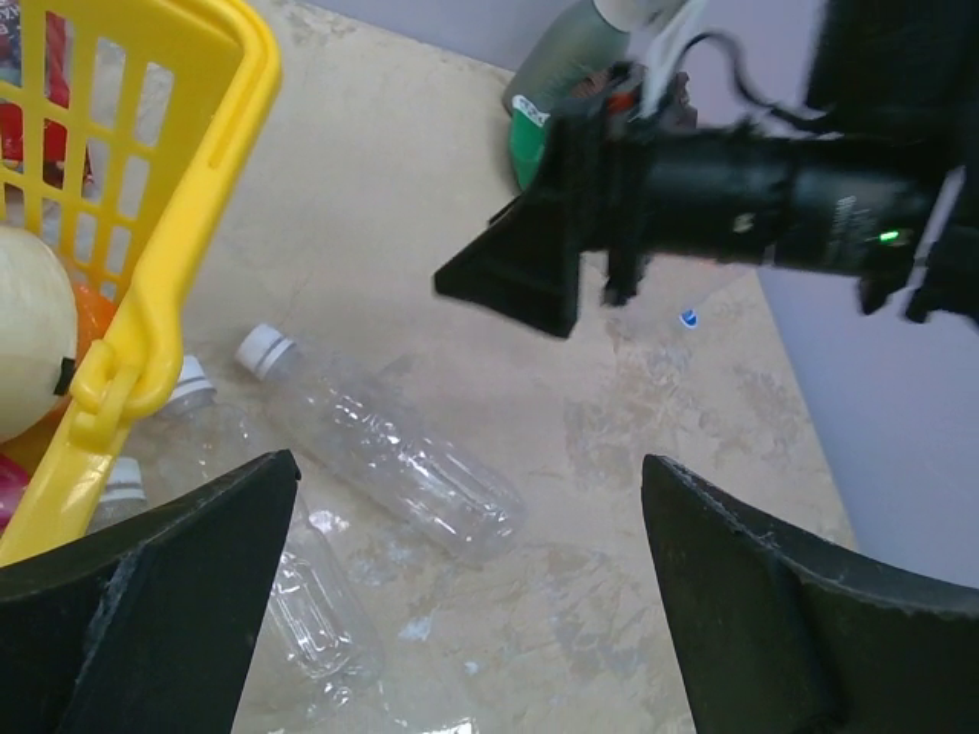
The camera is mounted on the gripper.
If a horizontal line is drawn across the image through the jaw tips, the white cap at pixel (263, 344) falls above it.
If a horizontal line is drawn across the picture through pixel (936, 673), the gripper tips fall above it.
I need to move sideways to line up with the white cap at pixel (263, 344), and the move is 13.6 centimeters left.
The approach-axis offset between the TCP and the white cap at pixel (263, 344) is 17.8 centimeters.
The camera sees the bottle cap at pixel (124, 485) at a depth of 30.5 centimeters.
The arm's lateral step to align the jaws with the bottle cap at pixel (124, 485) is 18.5 centimeters left.
